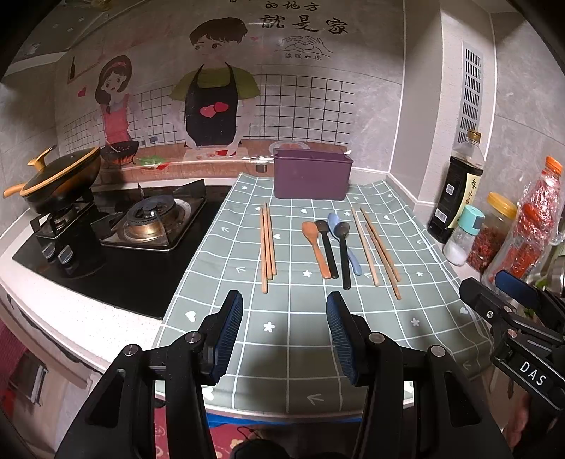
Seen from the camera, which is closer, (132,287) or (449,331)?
(449,331)

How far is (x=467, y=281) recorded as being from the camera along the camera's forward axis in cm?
18.9

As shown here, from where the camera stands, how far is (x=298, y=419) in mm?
151

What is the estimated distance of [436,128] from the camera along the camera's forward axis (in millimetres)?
342

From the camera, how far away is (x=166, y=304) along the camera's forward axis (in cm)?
25.5

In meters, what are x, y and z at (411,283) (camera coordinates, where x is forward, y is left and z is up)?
(0.305, -0.208, -0.073)

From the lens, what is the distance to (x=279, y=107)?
0.517 meters

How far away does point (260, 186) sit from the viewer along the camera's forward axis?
578 millimetres

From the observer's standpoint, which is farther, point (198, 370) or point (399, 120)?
point (399, 120)

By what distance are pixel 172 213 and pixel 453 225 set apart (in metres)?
0.608

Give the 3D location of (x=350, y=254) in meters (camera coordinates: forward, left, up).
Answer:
(0.361, -0.115, -0.026)

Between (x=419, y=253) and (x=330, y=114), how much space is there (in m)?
0.427

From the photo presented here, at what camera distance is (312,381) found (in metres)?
0.184

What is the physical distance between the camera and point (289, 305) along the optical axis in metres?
0.274

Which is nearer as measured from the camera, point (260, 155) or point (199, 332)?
point (199, 332)

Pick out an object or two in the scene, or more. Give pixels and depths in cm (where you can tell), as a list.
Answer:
- purple holder box [313,173]: 48.9 cm
- lidded pot [60,177]
- orange spoon [316,247]: 36.9 cm
- blue spoon [353,256]: 35.4 cm
- green checked mat [293,339]: 23.2 cm
- gas hob [152,222]: 36.8 cm

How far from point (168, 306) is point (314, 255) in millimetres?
241

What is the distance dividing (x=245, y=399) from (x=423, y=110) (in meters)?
0.633
